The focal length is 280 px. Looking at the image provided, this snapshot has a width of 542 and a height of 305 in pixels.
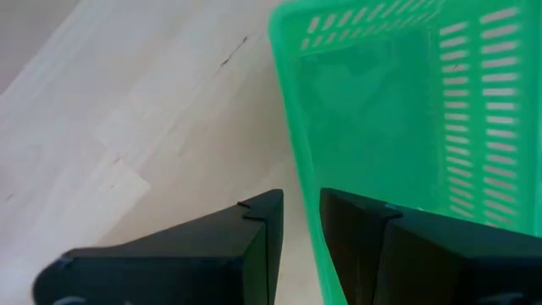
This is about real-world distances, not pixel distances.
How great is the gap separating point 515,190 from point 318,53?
167mm

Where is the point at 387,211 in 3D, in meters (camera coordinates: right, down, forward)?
(0.027, 0.013, 0.065)

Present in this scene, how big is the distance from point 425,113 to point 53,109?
9.29 inches

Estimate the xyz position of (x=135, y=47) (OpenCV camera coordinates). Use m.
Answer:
(-0.079, -0.062, 0.157)

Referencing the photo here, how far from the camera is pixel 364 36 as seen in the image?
16.7 cm

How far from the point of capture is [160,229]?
0.188 metres

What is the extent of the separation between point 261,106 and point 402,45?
98mm

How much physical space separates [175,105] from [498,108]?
208mm

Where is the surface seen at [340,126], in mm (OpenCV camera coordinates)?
(45, -19, 182)

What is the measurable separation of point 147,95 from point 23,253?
141 mm

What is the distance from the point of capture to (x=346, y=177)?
19.1 centimetres

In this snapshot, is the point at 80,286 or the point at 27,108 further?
the point at 27,108

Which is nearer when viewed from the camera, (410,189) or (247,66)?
(247,66)

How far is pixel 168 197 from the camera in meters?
0.183

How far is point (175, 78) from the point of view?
0.163 meters

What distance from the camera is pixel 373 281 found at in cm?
6.5

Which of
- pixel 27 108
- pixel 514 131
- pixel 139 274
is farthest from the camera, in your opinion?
pixel 514 131

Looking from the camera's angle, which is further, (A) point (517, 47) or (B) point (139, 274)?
(A) point (517, 47)

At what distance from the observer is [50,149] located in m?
0.167

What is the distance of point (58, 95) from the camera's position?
0.160 meters

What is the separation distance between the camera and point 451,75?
0.180 meters

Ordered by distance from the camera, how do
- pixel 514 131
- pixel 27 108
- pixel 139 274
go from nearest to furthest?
pixel 139 274, pixel 27 108, pixel 514 131

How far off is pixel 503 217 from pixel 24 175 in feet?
1.062
